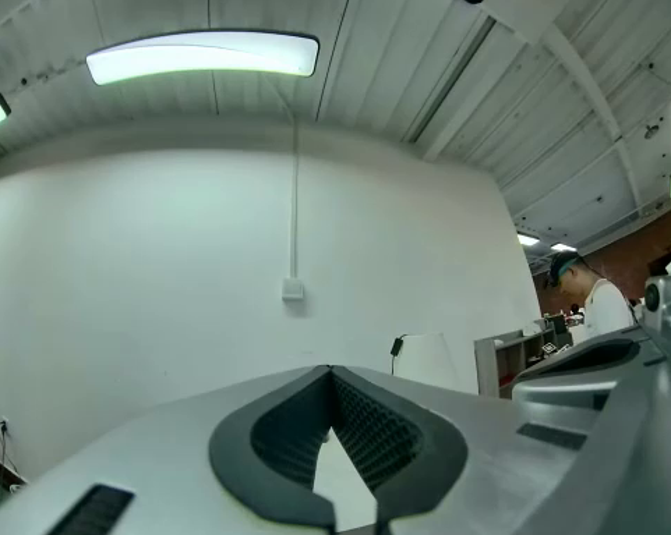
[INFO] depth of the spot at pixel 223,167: 1.06m
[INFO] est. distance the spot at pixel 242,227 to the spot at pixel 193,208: 0.29m
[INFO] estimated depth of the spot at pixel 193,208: 0.93m
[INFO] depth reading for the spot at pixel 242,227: 0.96m
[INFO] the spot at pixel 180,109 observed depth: 1.12m
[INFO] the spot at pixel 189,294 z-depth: 0.79m
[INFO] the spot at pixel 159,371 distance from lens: 0.65m
